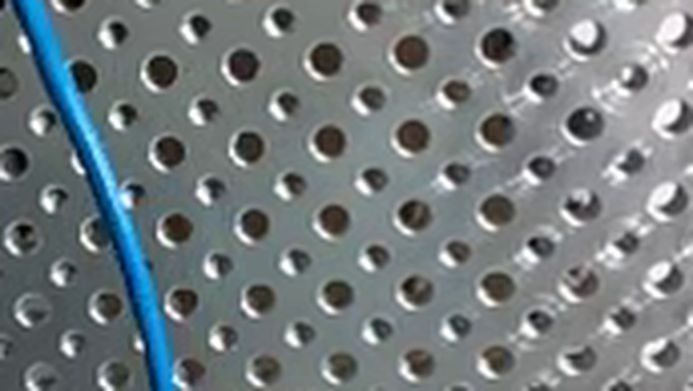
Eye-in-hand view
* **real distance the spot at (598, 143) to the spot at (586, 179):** 0.9cm
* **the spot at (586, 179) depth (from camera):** 30.4cm
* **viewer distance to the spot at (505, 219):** 30.9cm
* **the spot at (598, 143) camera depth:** 30.2cm
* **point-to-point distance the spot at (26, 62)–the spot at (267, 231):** 7.3cm
